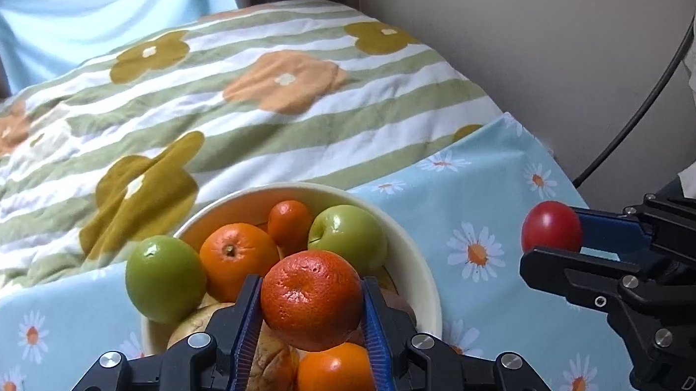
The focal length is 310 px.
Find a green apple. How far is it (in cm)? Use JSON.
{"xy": [348, 236], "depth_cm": 19.0}
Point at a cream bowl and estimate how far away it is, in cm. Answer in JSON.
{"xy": [428, 294], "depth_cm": 18.9}
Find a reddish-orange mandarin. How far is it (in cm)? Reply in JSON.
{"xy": [312, 299], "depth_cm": 9.7}
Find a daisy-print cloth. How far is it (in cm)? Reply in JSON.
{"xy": [478, 210], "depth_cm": 26.8}
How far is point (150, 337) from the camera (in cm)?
16.7
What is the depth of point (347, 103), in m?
0.629
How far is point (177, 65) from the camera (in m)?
0.716
